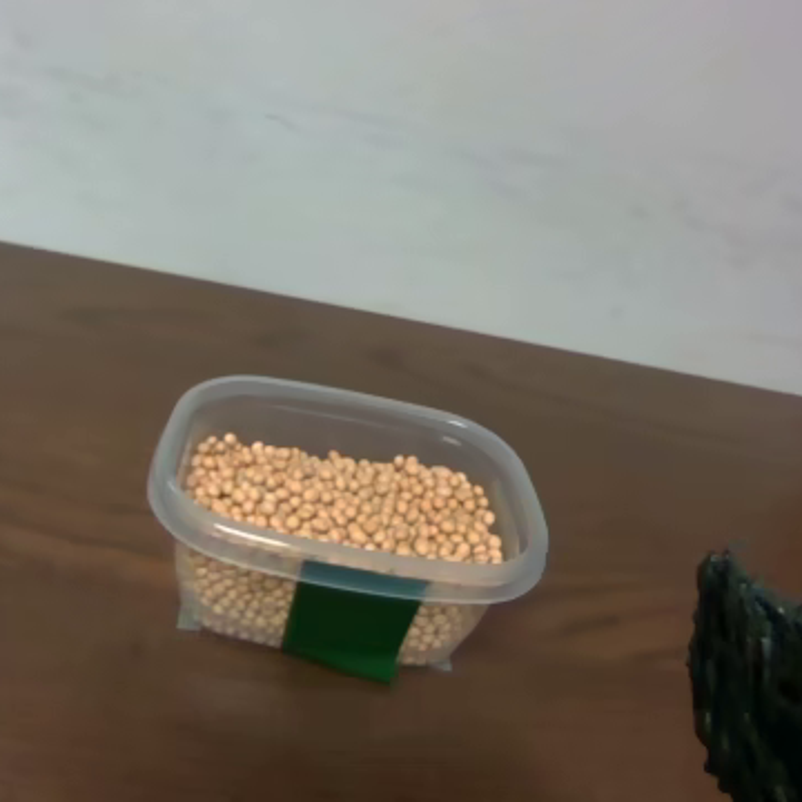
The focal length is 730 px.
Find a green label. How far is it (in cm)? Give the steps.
Position in the image: (350, 624)
Endpoints: (293, 604), (403, 632)
Span in pixels = √((403 - 293)² + (632 - 604)²) = 114 px
Real span ≈ 4.3 cm
Depth = focal length · real span / span in pixels = 730 · 4.3 / 114 = 27.5 cm
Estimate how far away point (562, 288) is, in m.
0.624
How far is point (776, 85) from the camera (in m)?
0.540
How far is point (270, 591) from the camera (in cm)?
27.0
